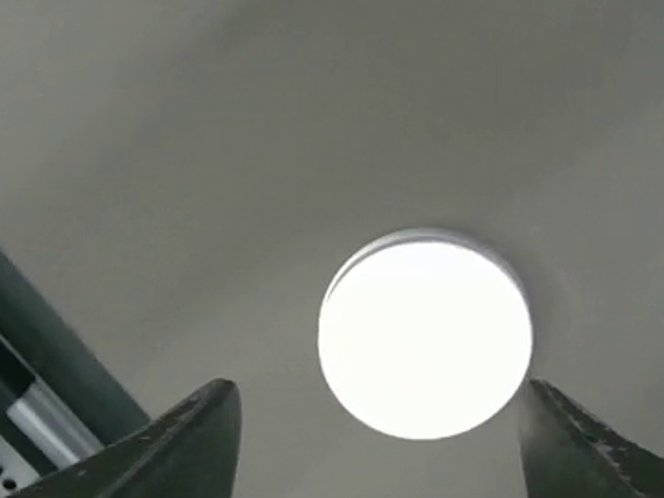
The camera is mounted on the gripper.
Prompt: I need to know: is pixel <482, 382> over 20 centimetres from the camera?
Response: Yes

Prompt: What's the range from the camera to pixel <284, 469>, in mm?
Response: Close to 312 millimetres.

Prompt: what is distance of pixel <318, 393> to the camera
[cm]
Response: Around 30.1 centimetres.

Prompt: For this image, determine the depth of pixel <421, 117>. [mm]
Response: The depth is 265 millimetres.

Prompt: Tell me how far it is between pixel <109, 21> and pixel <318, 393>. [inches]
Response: Around 6.4 inches.

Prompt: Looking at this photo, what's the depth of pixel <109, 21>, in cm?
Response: 26.7 centimetres or so.

